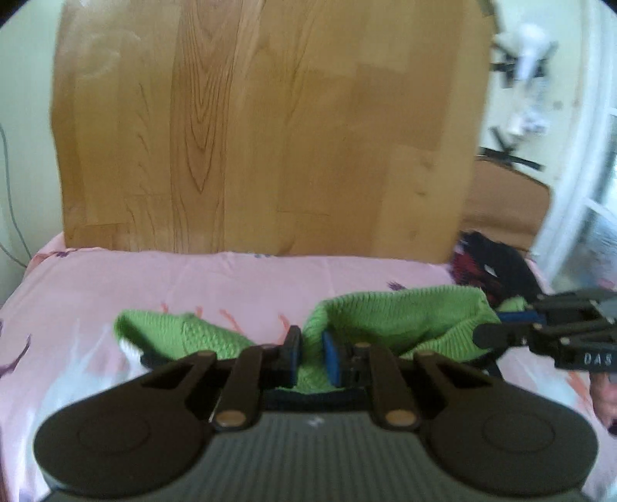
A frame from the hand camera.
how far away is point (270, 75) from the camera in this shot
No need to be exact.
Maybe 34 cm.
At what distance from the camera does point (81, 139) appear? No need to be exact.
I'd estimate 32 cm.
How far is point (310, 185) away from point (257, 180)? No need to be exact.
roughly 8 cm
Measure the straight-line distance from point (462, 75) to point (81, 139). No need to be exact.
Estimated: 64 cm.
